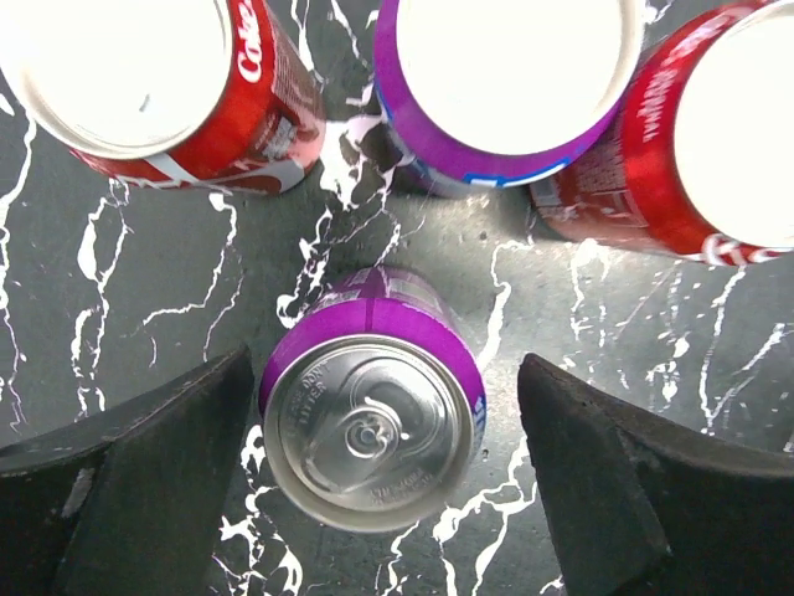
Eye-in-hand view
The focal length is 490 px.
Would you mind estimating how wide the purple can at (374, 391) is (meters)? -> 0.059 metres
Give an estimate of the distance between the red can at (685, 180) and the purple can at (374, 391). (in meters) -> 0.087 metres
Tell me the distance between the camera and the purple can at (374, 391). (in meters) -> 0.120 metres
